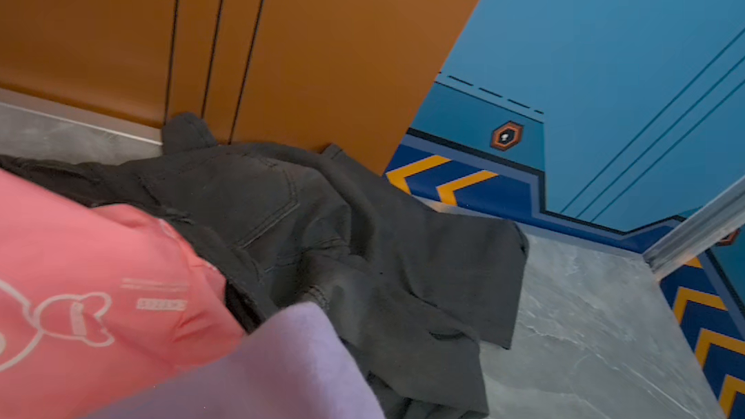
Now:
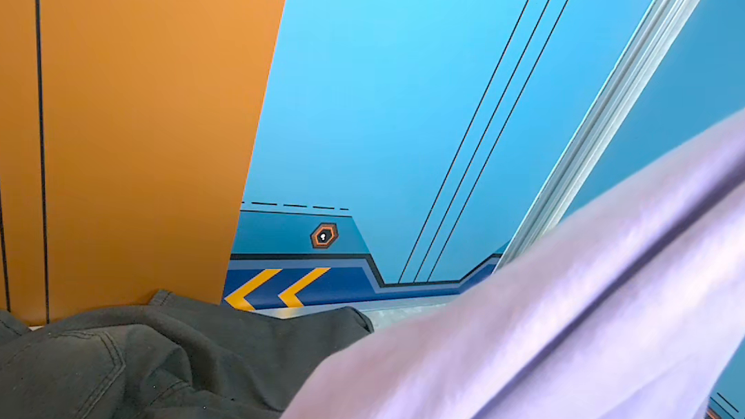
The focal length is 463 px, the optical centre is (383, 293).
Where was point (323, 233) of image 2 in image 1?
[506, 133]
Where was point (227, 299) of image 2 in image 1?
[389, 175]
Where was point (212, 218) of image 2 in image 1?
[404, 83]
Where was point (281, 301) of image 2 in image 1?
[437, 194]
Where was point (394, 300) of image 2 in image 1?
[549, 231]
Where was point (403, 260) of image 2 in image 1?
[575, 192]
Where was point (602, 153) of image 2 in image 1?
out of view
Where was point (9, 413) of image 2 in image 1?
[195, 214]
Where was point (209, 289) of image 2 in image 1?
[376, 159]
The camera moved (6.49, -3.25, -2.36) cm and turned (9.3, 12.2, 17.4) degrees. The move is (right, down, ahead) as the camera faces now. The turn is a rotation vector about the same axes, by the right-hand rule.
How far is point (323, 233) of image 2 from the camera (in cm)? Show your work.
In image 1: (506, 133)
Lens distortion: small, but non-square pixels can throw off triangulation
Estimated depth ≈ 68.4 cm
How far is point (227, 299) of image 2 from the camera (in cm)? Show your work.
In image 1: (389, 175)
Lens distortion: small
Corrected for the turn = (389, 175) rotated by (-9.3, -12.2, -17.4) degrees = (267, 268)
Shift in x = 267 - 227 = 40 px
Pixels from centre = 267 - 383 = -116 px
Depth = (focal length * move right - pixels from centre * move ahead) / shift = (463 * 6.49 - (-116) * (-2.36)) / 40 = (3004.87 - 273.76) / 40 = 2731.11 / 40 = 68.3 cm
